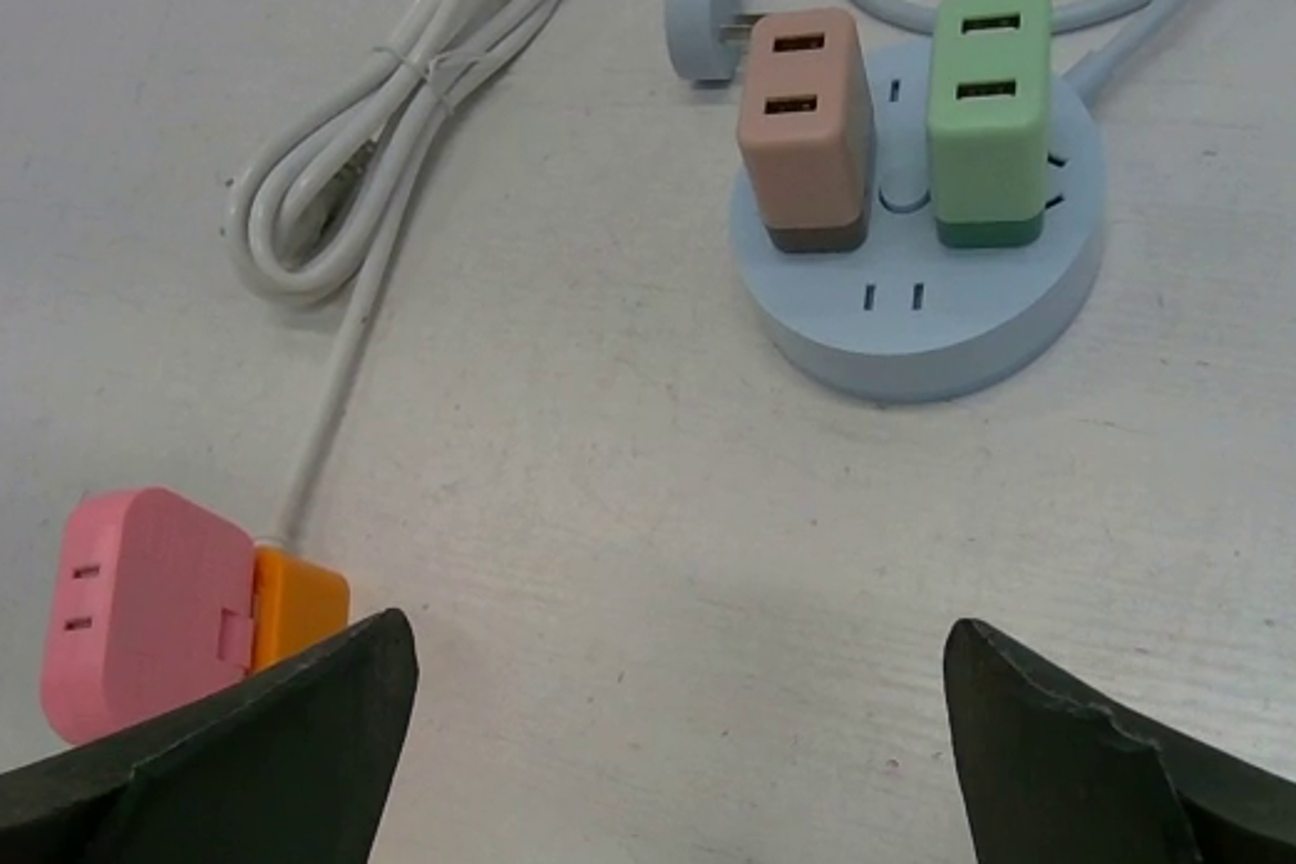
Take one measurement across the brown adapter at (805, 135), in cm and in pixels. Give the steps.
Actual size ≈ 5.7 cm
Edges: (805, 11), (805, 252)
Apparent size = 252 - 11 = 241 px
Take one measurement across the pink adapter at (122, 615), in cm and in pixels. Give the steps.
Actual size ≈ 5.2 cm
Edges: (52, 607), (252, 632)
Apparent size = √((252 - 52)² + (632 - 607)²) = 202 px
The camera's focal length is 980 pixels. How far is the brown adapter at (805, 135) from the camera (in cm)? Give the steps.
Depth = focal length × actual size / apparent size = 980 × 5.7 / 241 = 23.2 cm
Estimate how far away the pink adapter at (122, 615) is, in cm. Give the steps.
Depth = focal length × actual size / apparent size = 980 × 5.2 / 202 = 25.2 cm
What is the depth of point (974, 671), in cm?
13.4
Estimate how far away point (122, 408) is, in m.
0.372
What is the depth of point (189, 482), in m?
0.349
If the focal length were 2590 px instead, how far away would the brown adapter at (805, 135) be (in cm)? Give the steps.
Depth = focal length × actual size / apparent size = 2590 × 5.7 / 241 = 61.3 cm
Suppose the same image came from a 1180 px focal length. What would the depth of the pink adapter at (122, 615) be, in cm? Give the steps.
Depth = focal length × actual size / apparent size = 1180 × 5.2 / 202 = 30.4 cm
